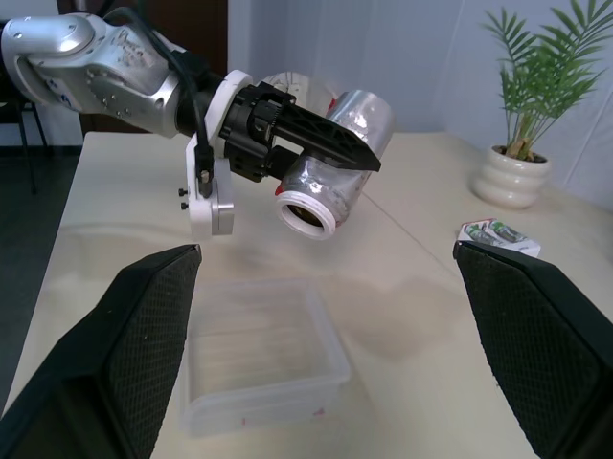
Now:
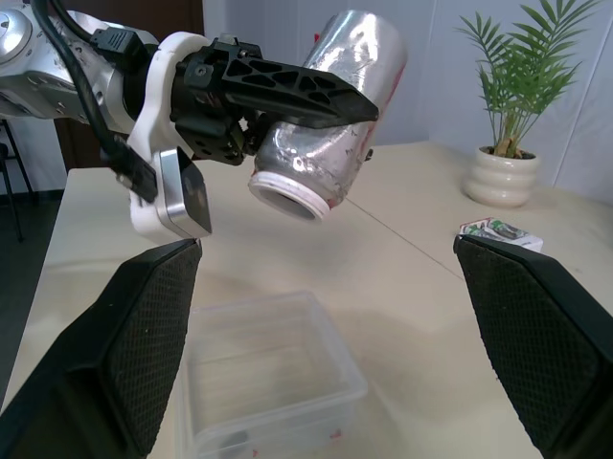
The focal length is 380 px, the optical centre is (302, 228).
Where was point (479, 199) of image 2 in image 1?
[485, 198]
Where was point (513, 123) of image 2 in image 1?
[529, 125]
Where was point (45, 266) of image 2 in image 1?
[61, 226]
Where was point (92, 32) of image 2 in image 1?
moved
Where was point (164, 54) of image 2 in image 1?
moved
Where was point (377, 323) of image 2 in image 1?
[369, 313]
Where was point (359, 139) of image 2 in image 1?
moved
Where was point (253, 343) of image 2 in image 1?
[251, 321]
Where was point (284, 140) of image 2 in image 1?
moved
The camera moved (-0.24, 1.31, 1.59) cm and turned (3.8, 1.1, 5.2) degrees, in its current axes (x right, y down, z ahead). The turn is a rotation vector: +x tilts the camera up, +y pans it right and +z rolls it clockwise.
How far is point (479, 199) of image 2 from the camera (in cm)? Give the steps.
In image 1: (485, 198)
Lens distortion: small
Corrected for the turn = (485, 198) rotated by (-3.8, -1.1, -5.2) degrees = (473, 207)
Parallax in y = 207 - 199 = 8 px, too small to triangulate
Depth ≈ 63.1 cm
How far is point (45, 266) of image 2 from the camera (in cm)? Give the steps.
In image 1: (61, 226)
Lens distortion: small
Corrected for the turn = (61, 226) rotated by (-3.8, -1.1, -5.2) degrees = (52, 274)
Parallax in y = 274 - 266 = 8 px, too small to triangulate
Depth ≈ 39.7 cm
